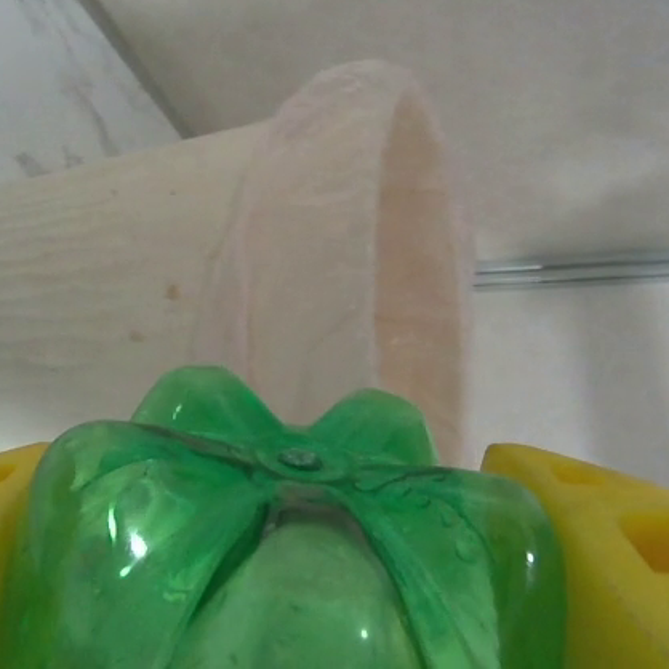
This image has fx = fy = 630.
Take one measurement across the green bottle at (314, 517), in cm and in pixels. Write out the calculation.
Physical size ≈ 6.1 cm
Opposite edges: (26, 517), (546, 517)
Size in the image = 546 − 26 = 520 px
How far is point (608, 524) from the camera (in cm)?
6.9
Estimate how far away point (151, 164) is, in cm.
31.4
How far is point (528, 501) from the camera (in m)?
0.075
